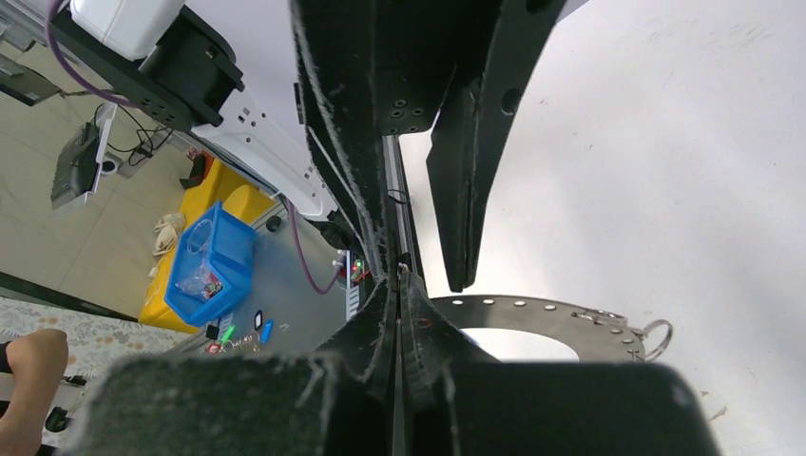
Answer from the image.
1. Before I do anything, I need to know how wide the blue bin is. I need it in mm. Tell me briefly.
Somewhere near 244 mm.
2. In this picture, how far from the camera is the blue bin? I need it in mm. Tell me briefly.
Somewhere near 899 mm.
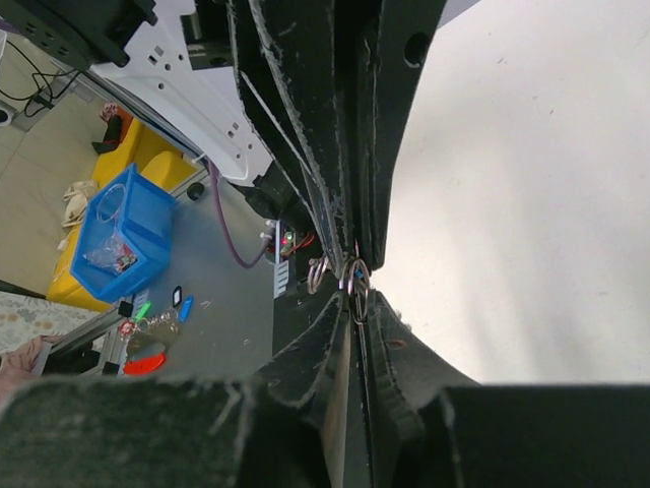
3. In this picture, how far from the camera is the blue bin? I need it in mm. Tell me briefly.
Somewhere near 828 mm.
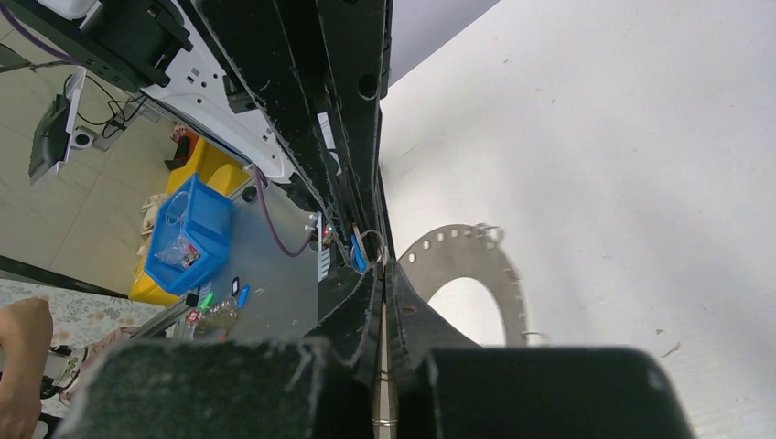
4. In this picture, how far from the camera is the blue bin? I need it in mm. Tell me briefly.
Somewhere near 862 mm.
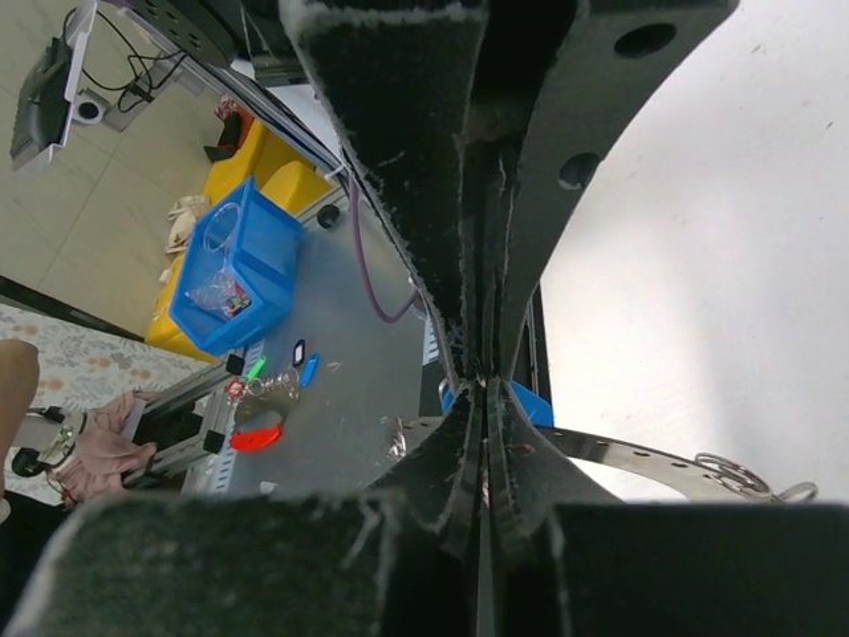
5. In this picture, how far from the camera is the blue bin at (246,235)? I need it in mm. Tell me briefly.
Somewhere near 838 mm.
